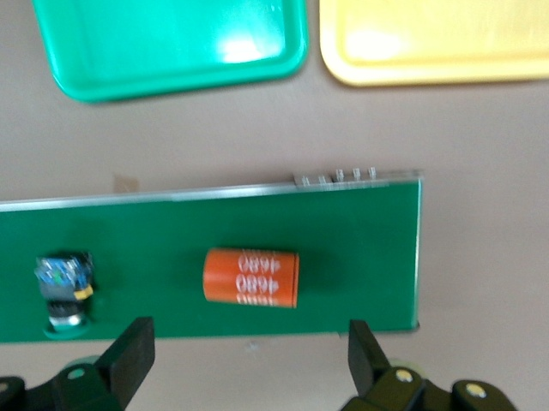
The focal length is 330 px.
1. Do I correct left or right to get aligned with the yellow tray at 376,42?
right
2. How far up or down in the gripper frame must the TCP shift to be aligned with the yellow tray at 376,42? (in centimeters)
up: 20.1
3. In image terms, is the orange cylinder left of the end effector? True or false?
True
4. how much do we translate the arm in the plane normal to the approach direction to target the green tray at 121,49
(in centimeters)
left: 14.6 / up: 20.0
